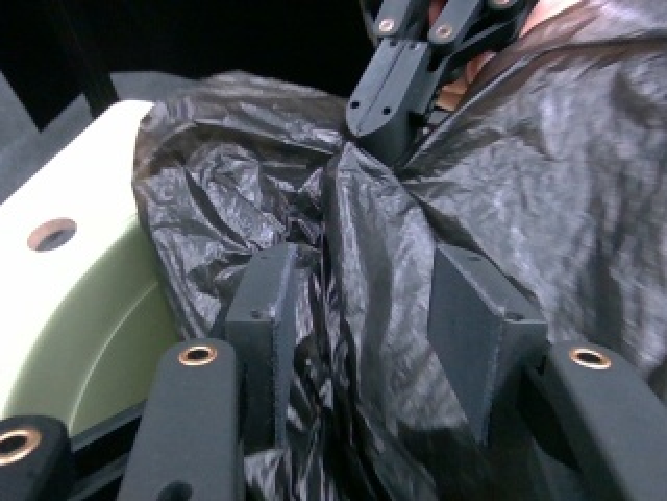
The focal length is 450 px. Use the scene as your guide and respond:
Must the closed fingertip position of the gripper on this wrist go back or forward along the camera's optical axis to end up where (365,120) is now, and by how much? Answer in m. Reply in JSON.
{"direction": "forward", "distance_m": 0.054}

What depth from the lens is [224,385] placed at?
6.2cm

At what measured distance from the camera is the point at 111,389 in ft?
0.586

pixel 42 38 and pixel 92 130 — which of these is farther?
pixel 42 38

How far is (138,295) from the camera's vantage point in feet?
0.628

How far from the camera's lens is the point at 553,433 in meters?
0.068

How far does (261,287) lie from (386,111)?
0.107 m

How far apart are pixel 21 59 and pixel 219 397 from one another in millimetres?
1651

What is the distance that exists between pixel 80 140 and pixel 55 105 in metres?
1.130

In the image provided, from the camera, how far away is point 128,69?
164.5 centimetres

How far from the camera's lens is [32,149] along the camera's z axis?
1678mm

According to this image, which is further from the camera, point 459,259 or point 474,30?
point 474,30

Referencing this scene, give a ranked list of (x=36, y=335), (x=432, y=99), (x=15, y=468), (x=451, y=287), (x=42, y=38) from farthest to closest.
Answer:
(x=42, y=38), (x=432, y=99), (x=36, y=335), (x=451, y=287), (x=15, y=468)

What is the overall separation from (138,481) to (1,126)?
2253 mm

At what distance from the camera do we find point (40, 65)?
1.358 m

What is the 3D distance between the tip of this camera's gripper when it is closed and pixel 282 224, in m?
0.066

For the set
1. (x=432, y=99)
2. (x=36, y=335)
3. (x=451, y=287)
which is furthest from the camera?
(x=432, y=99)

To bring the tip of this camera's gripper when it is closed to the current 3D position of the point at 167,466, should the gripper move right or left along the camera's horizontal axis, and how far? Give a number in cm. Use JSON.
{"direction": "left", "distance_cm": 2.6}

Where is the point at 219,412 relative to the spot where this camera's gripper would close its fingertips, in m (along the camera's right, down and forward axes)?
(-0.022, 0.013, -0.056)

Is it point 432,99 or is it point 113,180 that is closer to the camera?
point 432,99

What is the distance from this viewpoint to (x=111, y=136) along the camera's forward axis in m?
0.566

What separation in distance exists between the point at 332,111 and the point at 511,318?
0.459 ft

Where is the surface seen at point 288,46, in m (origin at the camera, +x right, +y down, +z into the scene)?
(-0.133, -0.601, 1.332)

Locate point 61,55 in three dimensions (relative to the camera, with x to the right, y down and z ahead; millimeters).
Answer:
(-849, -608, 1386)

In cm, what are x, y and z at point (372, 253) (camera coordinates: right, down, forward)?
(1.3, 0.1, 15.4)

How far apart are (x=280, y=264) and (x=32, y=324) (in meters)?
0.108

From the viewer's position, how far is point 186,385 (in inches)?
2.44
